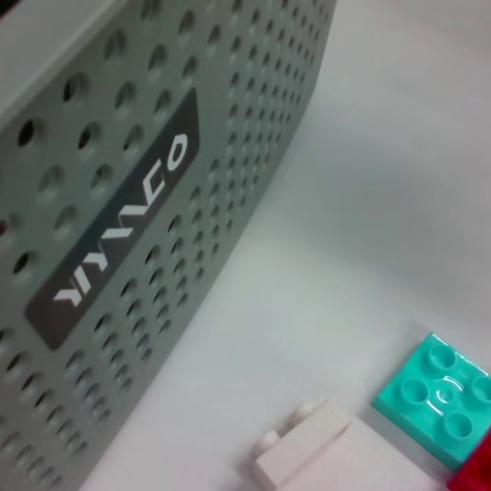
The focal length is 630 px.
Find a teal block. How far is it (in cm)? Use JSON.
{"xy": [441, 396], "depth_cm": 20.2}
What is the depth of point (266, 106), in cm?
18.7
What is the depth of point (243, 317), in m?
0.227
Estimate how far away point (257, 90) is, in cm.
17.1
